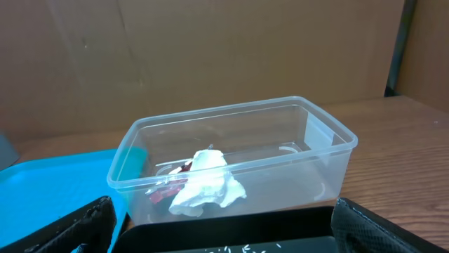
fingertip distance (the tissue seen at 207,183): 18.9 centimetres
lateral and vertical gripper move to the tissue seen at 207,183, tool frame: left: 2.0 centimetres, then down: 11.0 centimetres
